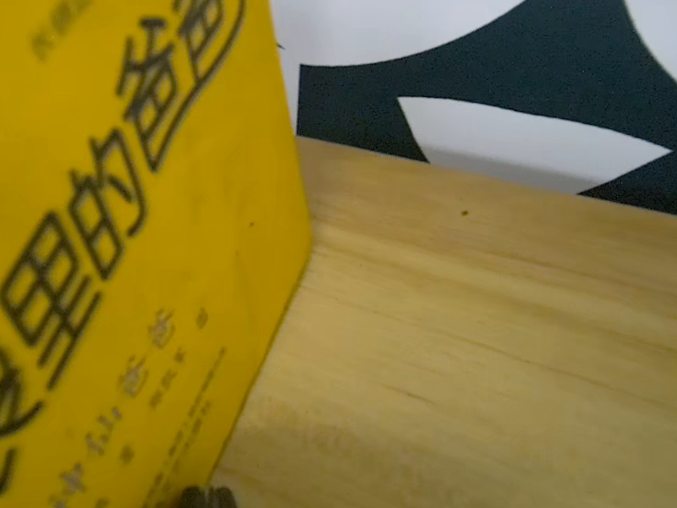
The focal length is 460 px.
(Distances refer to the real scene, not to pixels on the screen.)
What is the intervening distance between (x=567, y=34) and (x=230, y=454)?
216 millimetres

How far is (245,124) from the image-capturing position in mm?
92

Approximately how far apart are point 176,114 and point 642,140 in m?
0.244

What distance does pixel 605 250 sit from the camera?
151mm

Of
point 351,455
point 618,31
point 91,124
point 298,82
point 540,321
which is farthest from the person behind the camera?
point 298,82

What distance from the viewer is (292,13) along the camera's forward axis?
0.247 meters

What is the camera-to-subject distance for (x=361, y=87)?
0.881ft

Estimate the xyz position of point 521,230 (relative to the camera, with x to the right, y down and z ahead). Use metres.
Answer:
(0.050, -0.006, 0.153)

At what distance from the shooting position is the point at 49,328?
0.172 feet

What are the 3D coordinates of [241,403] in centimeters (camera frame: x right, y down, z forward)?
(-2.4, 3.4, 10.9)

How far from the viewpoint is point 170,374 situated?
0.080 m

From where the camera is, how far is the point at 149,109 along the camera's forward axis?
2.52 inches

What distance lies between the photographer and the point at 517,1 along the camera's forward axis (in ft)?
0.735

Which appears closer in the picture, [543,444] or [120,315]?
[120,315]

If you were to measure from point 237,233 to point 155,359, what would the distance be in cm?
3.1

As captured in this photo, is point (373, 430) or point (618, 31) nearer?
point (373, 430)

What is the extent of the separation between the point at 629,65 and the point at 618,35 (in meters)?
0.014

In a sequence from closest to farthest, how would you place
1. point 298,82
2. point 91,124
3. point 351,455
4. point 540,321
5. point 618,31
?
point 91,124 < point 351,455 < point 540,321 < point 618,31 < point 298,82

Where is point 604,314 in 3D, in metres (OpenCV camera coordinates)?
(0.063, 0.014, 0.138)

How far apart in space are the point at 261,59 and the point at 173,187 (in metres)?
0.035

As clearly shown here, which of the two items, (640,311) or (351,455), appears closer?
(351,455)

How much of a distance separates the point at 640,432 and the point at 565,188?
0.180 meters

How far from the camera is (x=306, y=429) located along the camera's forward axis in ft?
0.361
